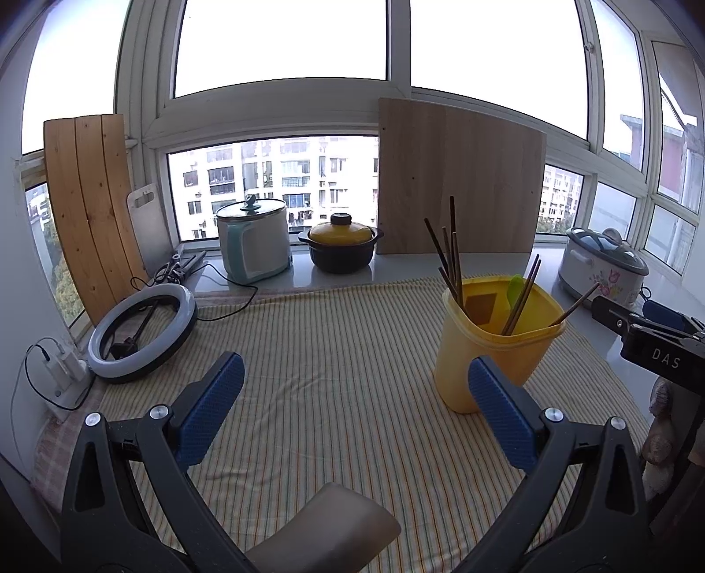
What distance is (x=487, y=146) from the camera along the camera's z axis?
2.049ft

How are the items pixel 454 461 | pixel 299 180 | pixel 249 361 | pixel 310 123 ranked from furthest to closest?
pixel 299 180, pixel 310 123, pixel 249 361, pixel 454 461

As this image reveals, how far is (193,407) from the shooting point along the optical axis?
0.07 metres

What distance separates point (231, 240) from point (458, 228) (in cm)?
58.8

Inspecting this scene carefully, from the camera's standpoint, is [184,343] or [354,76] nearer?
[184,343]

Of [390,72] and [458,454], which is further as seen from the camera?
[390,72]

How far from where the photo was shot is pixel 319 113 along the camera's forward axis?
57.2 cm

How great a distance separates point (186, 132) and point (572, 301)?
1.08 m

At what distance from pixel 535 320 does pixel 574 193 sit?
3.276 feet

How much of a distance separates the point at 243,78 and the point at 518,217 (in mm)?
892

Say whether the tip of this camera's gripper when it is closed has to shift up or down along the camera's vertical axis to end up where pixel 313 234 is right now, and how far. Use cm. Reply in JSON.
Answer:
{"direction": "up", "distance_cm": 13.6}

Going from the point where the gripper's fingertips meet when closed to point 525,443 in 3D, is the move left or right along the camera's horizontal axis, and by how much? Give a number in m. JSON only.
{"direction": "right", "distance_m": 0.051}

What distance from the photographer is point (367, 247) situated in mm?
602

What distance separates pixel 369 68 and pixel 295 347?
68.3 centimetres

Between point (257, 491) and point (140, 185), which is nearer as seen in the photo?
point (257, 491)

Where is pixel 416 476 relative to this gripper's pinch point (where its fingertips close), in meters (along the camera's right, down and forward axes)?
(0.066, 0.172, 0.095)

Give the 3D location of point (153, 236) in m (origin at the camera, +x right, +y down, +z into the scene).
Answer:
(-0.549, -0.117, 0.593)

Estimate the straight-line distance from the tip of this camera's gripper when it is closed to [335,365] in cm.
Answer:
26.0

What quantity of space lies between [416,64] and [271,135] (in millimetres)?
463

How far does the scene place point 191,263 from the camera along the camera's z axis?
604 mm

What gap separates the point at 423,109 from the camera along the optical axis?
0.57 meters

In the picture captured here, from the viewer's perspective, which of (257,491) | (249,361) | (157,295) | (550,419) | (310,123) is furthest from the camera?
(310,123)

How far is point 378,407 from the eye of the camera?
31.1 cm

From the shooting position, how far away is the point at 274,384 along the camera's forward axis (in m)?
0.34

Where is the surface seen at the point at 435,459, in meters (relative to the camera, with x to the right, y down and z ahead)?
(0.090, 0.199, 0.242)

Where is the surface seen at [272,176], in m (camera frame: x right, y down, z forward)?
(-0.226, -0.287, 0.696)

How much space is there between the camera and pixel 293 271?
62.7 centimetres
